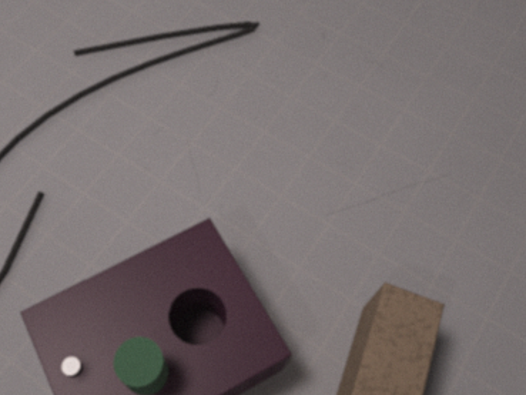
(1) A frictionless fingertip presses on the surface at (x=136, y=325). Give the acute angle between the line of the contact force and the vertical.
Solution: around 0°
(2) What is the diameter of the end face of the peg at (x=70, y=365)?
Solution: around 0.7 cm
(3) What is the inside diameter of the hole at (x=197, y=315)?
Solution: around 2.6 cm
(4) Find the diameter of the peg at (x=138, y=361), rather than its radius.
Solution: around 1.9 cm
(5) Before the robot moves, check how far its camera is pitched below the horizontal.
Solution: around 63°
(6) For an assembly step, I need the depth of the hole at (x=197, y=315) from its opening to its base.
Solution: around 3.7 cm
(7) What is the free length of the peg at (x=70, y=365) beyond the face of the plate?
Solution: around 0.6 cm
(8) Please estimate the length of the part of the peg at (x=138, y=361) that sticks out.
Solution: around 2.5 cm
